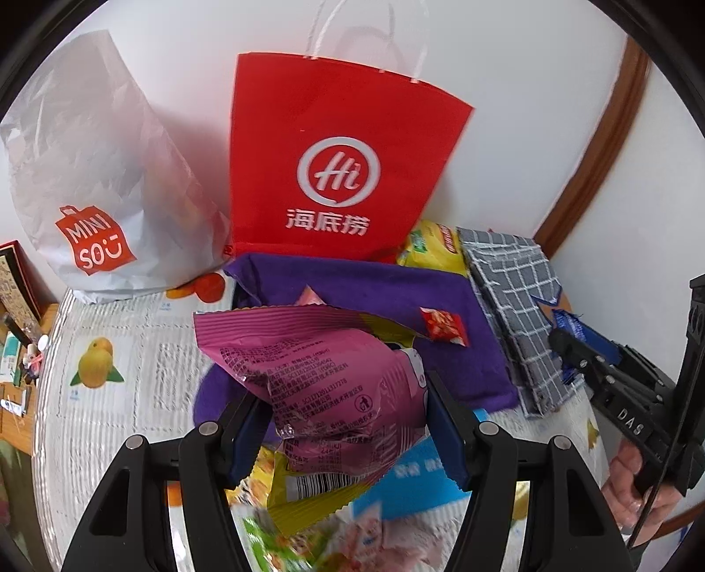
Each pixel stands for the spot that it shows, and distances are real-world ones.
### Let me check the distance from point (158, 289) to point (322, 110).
About 27.7 centimetres.

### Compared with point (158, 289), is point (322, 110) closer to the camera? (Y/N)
Y

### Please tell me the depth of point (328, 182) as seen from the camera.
I'd estimate 26.3 centimetres.

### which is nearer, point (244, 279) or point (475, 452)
Point (475, 452) is closer to the camera.

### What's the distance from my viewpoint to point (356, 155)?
Roughly 24.1 centimetres.

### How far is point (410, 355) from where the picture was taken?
It's about 9.6 centimetres away.

